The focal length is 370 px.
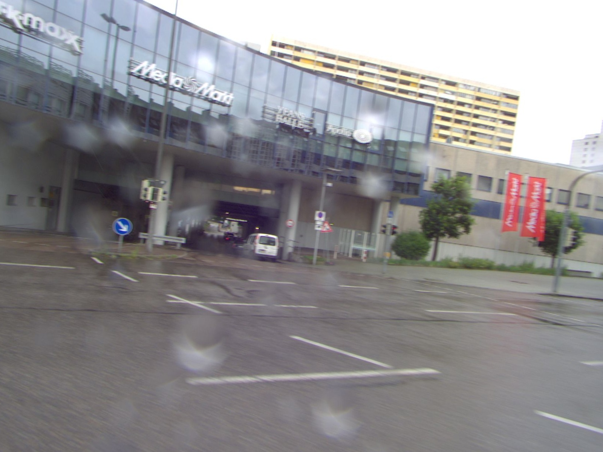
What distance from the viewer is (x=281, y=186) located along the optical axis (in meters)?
34.6

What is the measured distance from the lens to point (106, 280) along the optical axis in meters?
13.1

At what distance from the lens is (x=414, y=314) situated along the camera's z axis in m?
8.45

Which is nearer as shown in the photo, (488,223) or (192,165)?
(192,165)

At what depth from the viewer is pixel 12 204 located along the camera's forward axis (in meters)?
23.2

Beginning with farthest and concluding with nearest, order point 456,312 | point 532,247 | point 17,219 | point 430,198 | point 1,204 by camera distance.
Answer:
1. point 532,247
2. point 430,198
3. point 17,219
4. point 1,204
5. point 456,312

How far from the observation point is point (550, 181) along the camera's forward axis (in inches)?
1603

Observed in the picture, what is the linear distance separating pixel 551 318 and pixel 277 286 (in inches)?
299

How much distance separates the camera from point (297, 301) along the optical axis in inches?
325

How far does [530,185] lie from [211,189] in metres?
27.6

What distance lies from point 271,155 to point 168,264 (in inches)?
551

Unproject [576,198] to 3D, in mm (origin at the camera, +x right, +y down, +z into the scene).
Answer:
(29519, -2819, 41523)

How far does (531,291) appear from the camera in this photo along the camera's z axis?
58.8 feet

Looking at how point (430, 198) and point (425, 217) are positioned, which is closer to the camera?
point (425, 217)

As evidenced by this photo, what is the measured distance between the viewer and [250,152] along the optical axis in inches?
955

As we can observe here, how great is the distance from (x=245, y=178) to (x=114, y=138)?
13.3 metres

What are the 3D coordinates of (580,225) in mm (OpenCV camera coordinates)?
(25865, -36, 35802)

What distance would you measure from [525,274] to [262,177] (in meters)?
21.1

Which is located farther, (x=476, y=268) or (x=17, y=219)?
(x=476, y=268)

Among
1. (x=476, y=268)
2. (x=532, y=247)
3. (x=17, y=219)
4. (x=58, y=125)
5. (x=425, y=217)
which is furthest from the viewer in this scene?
(x=532, y=247)

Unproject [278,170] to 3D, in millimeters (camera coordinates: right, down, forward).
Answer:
(-1620, -3641, 25618)

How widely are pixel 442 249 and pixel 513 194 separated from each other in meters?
8.49

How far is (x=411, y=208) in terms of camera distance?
123 feet
